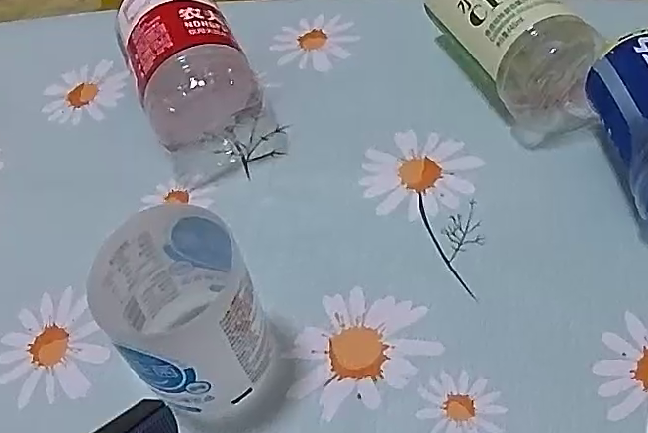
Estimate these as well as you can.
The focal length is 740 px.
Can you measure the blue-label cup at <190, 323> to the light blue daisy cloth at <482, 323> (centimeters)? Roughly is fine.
Approximately 13cm.

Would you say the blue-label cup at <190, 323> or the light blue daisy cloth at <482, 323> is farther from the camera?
The light blue daisy cloth lies farther out.

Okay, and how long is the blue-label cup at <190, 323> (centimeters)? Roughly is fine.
My estimate is 9cm.

